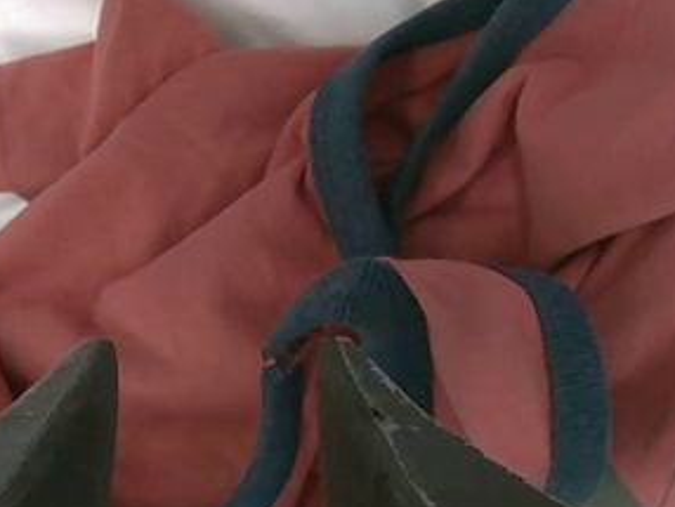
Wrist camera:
What's the camera's distance to the spot at (107, 486)? -> 130 millimeters
The spot at (525, 369) or the spot at (27, 71), farther from camera? -> the spot at (27, 71)
For the log: distance between the spot at (525, 369) and the spot at (189, 248)? -> 103 millimeters
